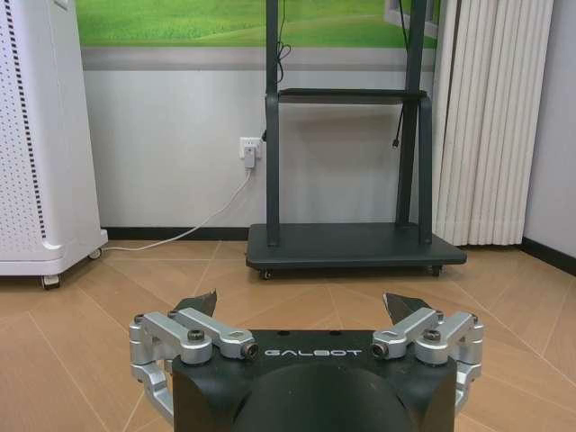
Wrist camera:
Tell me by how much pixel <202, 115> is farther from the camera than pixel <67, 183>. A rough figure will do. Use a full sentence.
The depth gap between pixel <67, 183> and the farther pixel <202, 115> is 37 cm.
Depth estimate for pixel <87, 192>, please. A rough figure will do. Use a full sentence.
Relative to the camera, pixel <87, 192> sits at a depth of 115 cm.
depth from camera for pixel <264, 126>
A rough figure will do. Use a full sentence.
Pixel <264, 126> has a depth from the camera of 140 cm.
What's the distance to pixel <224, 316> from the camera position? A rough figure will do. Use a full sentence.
Pixel <224, 316> has a depth from the camera of 89 cm.
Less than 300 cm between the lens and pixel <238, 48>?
Yes
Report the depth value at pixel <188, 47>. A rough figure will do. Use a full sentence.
The estimated depth of pixel <188, 47> from the camera is 133 cm.
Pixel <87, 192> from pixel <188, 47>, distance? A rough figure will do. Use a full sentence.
Pixel <188, 47> lies at a distance from pixel <87, 192> of about 66 cm.
